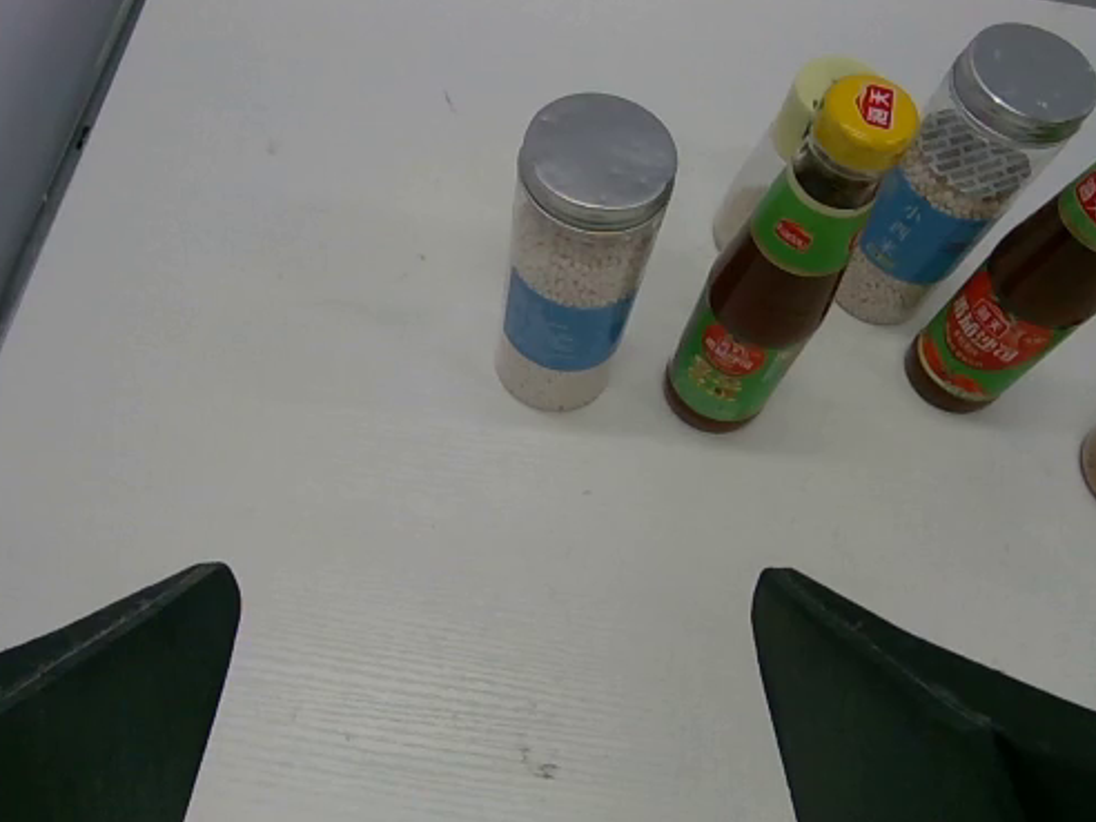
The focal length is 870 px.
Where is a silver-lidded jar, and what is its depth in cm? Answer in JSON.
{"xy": [598, 157], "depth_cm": 30.7}
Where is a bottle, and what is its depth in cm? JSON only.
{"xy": [1050, 277], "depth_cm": 36.5}
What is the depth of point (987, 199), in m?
0.38
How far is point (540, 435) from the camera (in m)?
0.43
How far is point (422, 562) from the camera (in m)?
0.40
